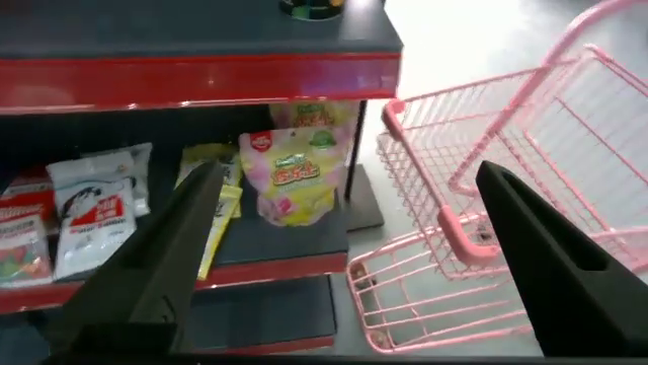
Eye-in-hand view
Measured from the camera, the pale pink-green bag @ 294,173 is 55.1 centimetres away.
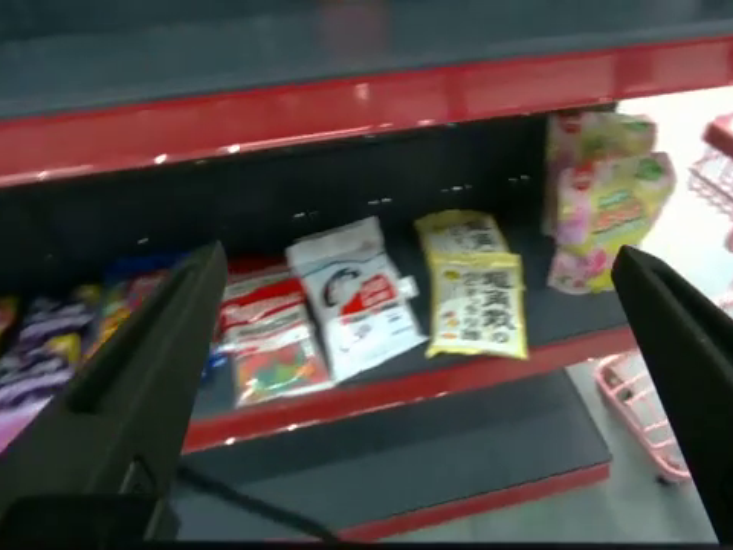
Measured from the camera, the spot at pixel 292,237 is 82.4 centimetres away.
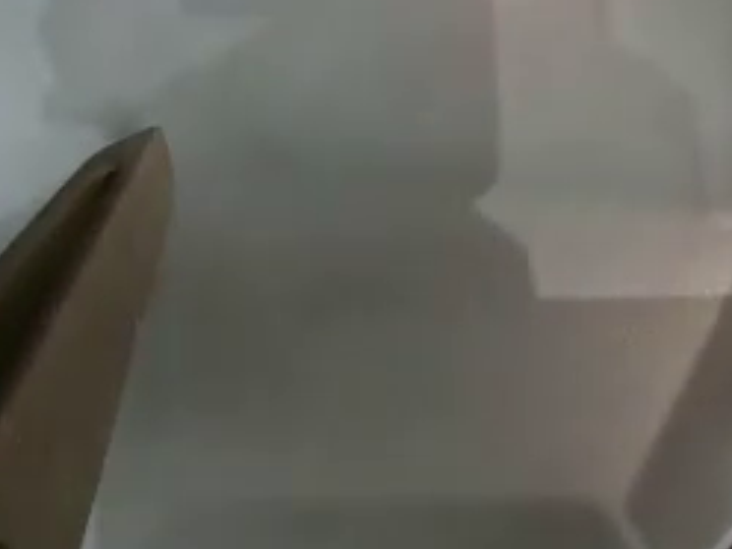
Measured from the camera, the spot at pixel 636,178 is 14.0 centimetres away.
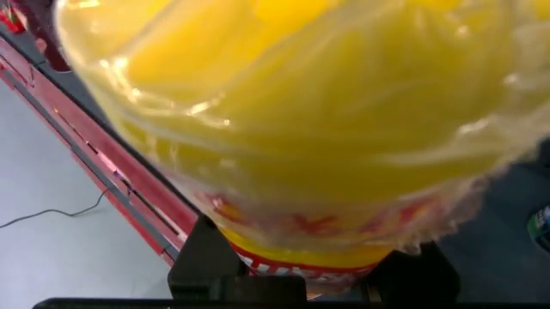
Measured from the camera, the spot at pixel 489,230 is 28.5 centimetres away.
